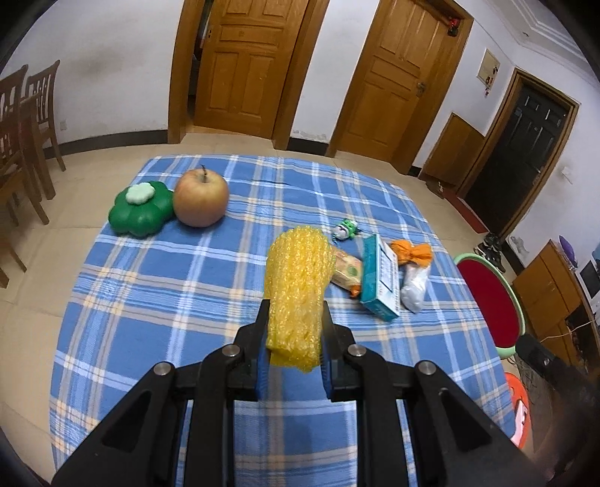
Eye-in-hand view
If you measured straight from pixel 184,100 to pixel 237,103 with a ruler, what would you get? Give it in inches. 18.5 in
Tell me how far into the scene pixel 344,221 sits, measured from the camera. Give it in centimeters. 30.9 cm
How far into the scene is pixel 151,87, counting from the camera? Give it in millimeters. 1109 mm
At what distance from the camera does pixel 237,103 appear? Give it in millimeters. 1674 mm
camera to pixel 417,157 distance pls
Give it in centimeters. 207.0 cm
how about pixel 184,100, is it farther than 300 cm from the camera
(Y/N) N
